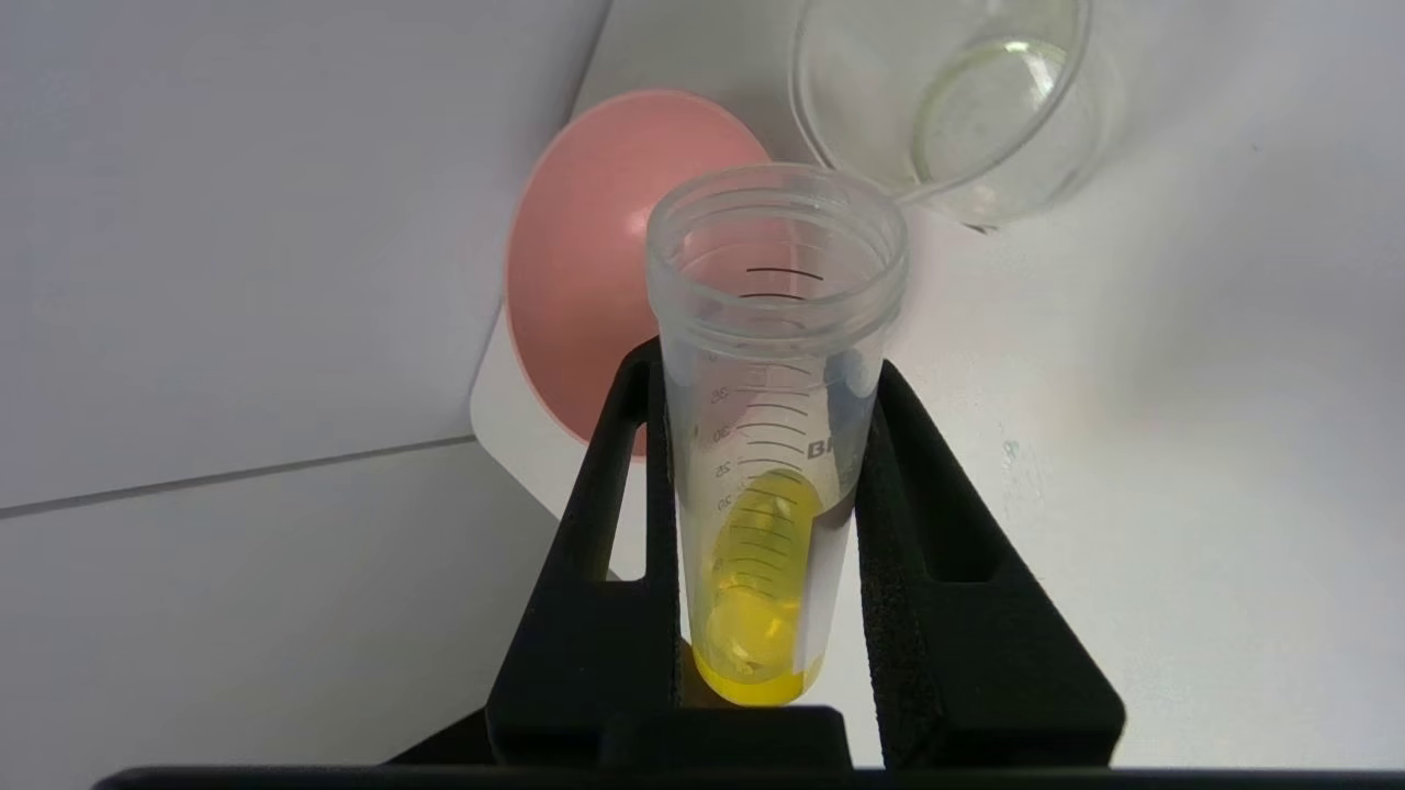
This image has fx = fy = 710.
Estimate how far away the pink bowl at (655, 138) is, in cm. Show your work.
Actual size ≈ 14.2 cm
Edge pixels: (522, 364), (695, 96)
Size in pixels = √((695 − 522)² + (364 − 96)²) = 319 px
Depth = focal length × actual size ÷ size in pixels = 710 × 14.2 ÷ 319 = 31.6 cm
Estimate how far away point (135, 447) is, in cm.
31.3
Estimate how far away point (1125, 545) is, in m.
0.27
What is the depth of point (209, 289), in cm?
30.2
